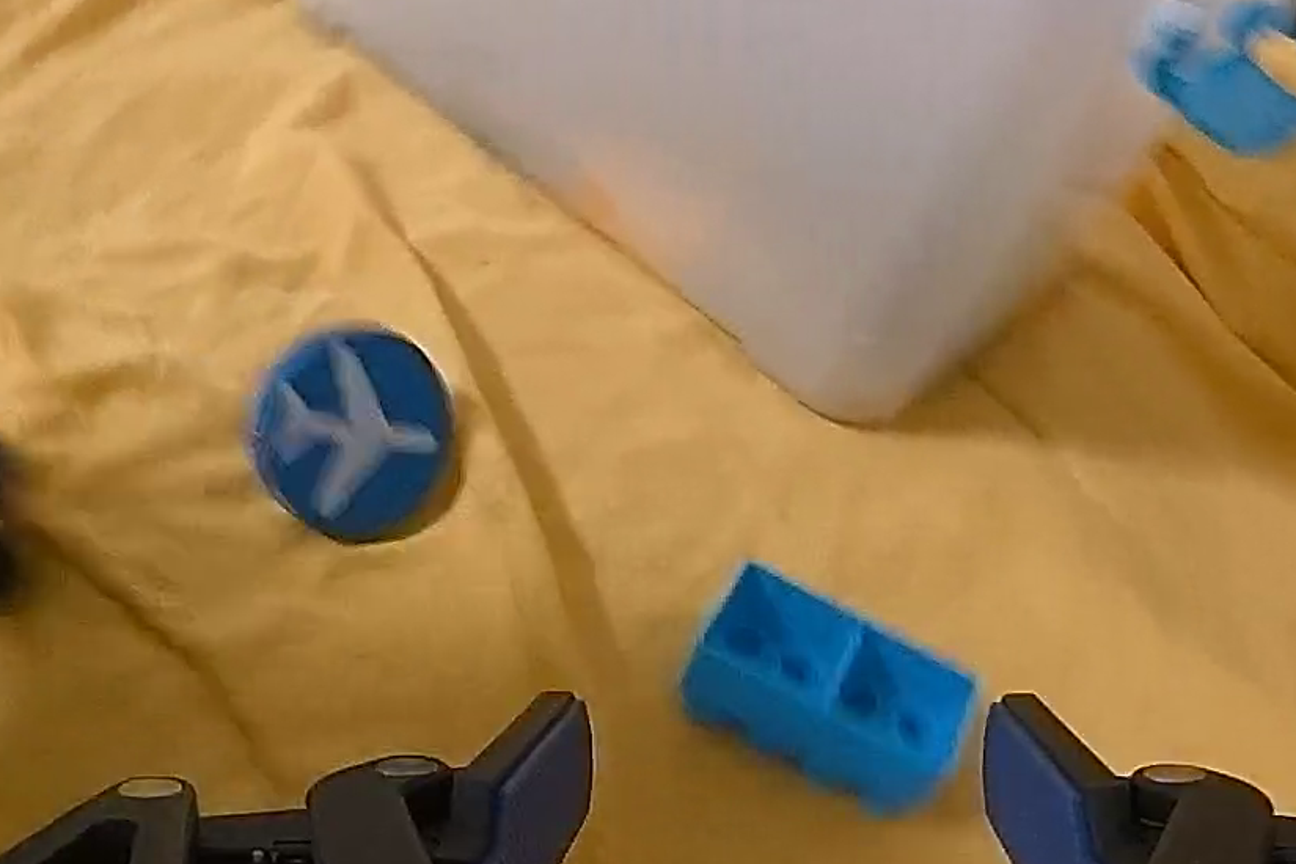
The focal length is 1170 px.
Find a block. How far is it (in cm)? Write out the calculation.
Position in the image: (830, 690)
Edges: (702, 629), (957, 761)
Apparent size = √((957 - 702)² + (761 - 629)²) = 287 px
Actual size ≈ 5.0 cm
Distance = focal length × actual size / apparent size = 1170 × 5.0 / 287 = 20.4 cm
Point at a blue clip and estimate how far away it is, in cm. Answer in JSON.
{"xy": [1232, 74], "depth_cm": 22.6}
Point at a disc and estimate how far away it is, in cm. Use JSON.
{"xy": [352, 432], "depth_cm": 20.8}
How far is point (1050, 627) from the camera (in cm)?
25.2
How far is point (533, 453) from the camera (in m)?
0.240
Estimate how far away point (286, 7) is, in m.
0.326
